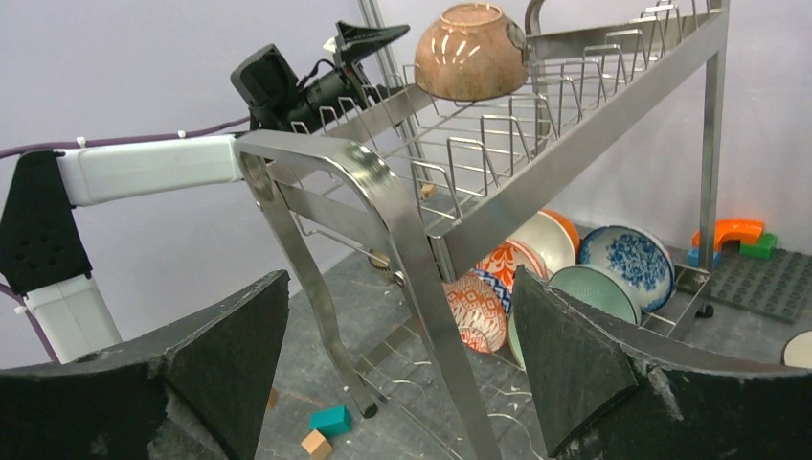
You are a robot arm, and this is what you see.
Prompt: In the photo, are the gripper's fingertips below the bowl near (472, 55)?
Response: yes

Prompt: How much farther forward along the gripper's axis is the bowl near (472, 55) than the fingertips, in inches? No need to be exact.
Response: 12 inches

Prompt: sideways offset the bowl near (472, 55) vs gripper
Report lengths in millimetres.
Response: right: 69 millimetres

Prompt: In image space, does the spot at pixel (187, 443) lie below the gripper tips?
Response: yes

